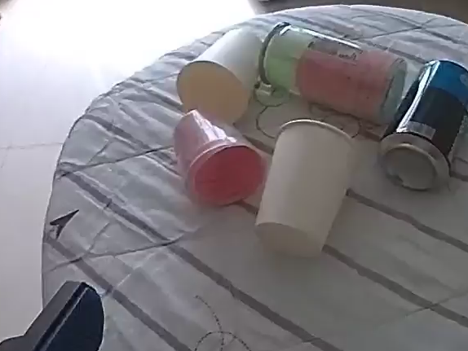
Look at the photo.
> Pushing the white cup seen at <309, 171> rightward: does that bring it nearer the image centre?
no
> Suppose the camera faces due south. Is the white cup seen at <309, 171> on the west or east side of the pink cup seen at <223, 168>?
west
